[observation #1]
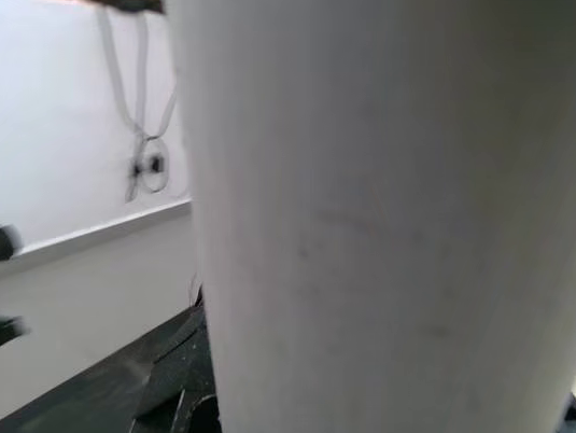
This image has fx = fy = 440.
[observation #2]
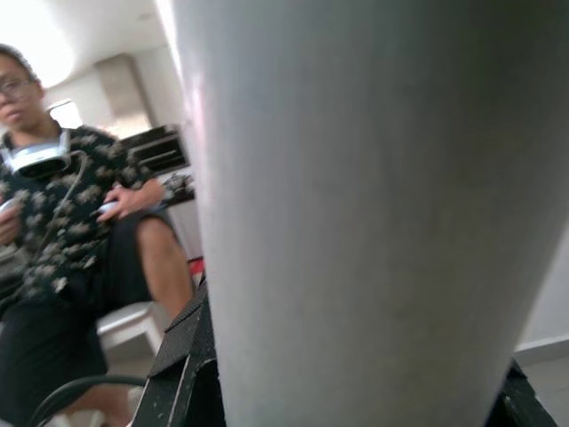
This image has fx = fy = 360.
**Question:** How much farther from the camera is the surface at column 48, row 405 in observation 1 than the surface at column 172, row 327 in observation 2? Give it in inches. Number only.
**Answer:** 8.2

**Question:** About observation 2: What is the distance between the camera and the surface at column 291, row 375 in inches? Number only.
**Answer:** 2.5

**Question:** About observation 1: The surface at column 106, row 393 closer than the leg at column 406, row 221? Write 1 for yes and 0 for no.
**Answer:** 0

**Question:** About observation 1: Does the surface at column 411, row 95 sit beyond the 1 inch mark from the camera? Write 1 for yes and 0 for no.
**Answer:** 1

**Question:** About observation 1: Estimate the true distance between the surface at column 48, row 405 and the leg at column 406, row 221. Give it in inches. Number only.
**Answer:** 12.6

